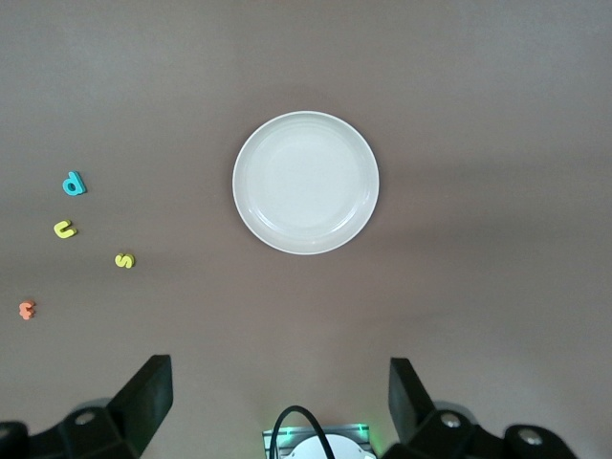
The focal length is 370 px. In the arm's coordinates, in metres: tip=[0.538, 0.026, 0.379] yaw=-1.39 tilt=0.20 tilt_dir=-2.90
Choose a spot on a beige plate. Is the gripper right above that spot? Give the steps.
Beige plate: at (306, 182)
Going straight down, the gripper lands at: (294, 190)
Error right in the picture ≈ 0.017 m
Error up in the picture ≈ 0.011 m
Picture right, in the arm's axes = (cos(yaw), sin(yaw)) = (cos(-1.39), sin(-1.39)) = (0.180, -0.984)
Picture up, in the arm's axes = (-sin(yaw), cos(yaw)) = (0.984, 0.180)
Move = error right × picture right + error up × picture up = 0.017 × (0.180, -0.984) + 0.011 × (0.984, 0.180) = (0.014, -0.015) m
Target = tip + move = (0.538, 0.026) + (0.014, -0.015) = (0.552, 0.011) m
Length of the move = √(0.014² + (-0.015)²) = 0.021 m
Lined up (within 0.02 m)? 0.021 ≥ 0.02, so no
